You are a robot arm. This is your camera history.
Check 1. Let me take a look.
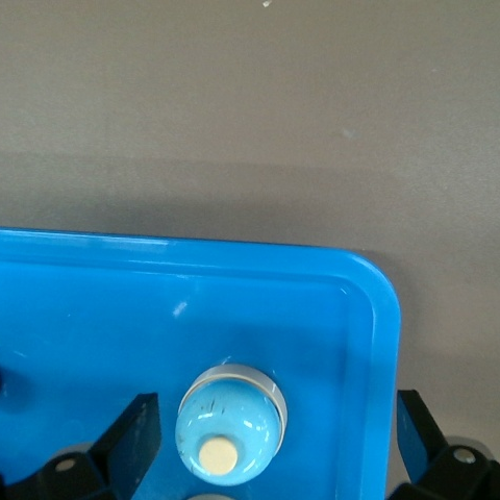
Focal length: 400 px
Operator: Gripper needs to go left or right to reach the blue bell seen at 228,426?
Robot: left
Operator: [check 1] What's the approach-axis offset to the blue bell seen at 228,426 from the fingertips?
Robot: 4.4 centimetres
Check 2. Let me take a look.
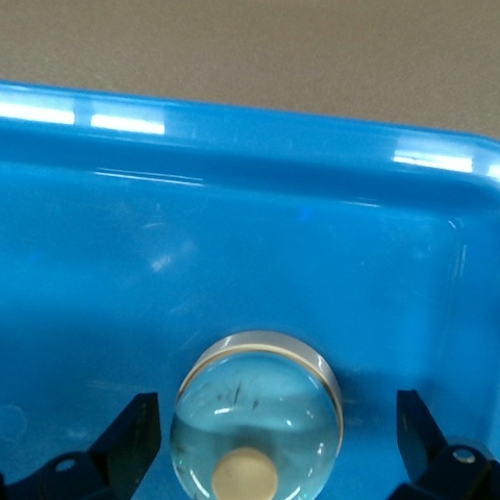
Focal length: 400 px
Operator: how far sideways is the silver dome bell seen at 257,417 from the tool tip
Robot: left: 0.4 centimetres
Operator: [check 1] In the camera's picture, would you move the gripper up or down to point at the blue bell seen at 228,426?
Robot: down
